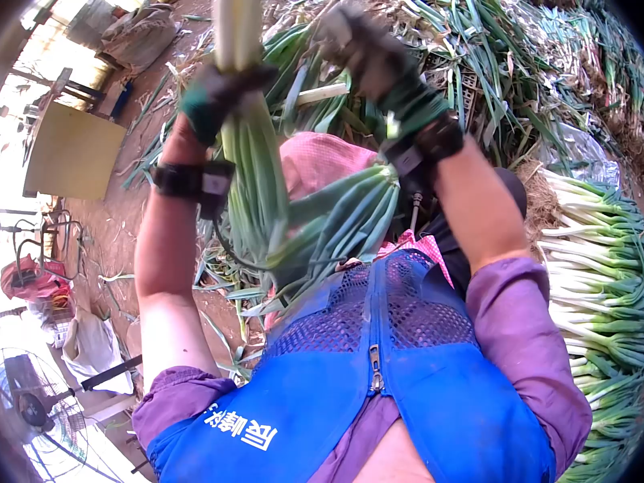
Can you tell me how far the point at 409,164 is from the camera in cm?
23.7

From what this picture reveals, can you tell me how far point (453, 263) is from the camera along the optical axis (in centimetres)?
43.5

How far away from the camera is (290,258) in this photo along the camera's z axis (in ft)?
1.34

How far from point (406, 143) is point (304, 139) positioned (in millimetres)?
264

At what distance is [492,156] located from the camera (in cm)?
77.7

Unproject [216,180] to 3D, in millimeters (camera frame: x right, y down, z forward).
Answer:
(-114, -67, 248)

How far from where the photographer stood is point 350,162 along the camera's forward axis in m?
0.49

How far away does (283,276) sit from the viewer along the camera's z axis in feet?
1.34

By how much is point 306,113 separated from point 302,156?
0.785ft

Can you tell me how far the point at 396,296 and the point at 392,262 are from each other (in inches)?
5.50

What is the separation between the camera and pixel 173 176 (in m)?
0.22

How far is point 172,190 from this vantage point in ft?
0.74

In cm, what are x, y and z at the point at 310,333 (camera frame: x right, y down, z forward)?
(-1.1, 9.1, 23.6)

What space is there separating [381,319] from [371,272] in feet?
0.50

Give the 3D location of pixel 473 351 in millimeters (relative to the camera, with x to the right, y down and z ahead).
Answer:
(140, 100, 181)

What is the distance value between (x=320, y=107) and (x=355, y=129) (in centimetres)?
11.8

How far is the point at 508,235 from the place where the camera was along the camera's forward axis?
22.8cm
